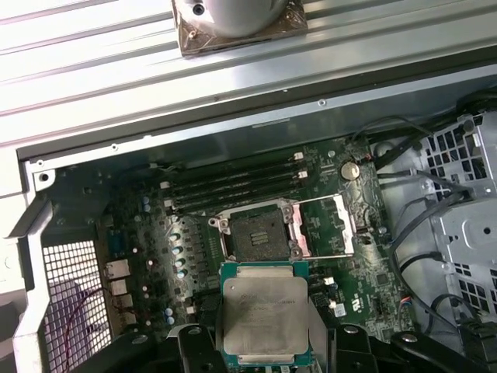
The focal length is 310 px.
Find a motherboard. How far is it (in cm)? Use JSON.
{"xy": [303, 202], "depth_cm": 34.1}
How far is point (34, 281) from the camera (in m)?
0.209
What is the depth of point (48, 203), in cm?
21.5
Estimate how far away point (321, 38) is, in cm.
37.8
